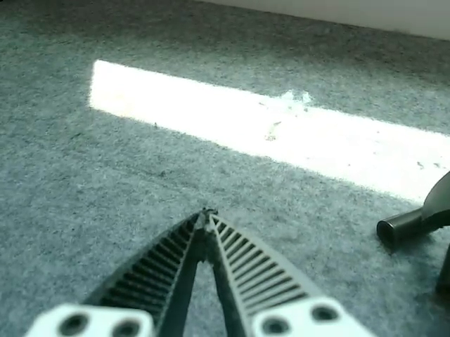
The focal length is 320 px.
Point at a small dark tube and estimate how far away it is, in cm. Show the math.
Pixel: (396, 228)
Edge pixels: (398, 215), (408, 237)
Span in the image = sqrt((408 - 398)^2 + (237 - 215)^2) = 24 px
Physical span ≈ 1.5 cm
Depth = focal length * physical span / span in the image = 320 * 1.5 / 24 = 20.0 cm
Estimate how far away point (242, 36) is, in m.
0.38
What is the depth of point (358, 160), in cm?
25.4
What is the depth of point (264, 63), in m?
0.34
